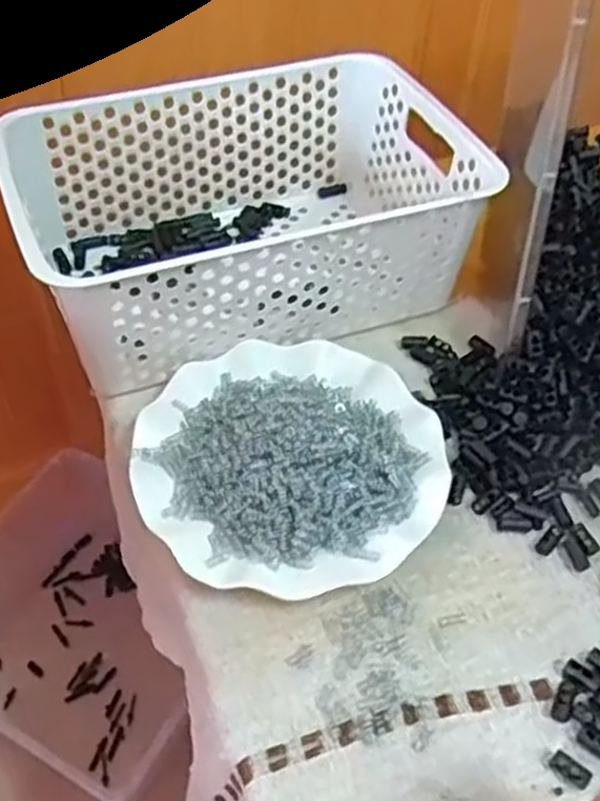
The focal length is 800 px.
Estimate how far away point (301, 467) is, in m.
0.453
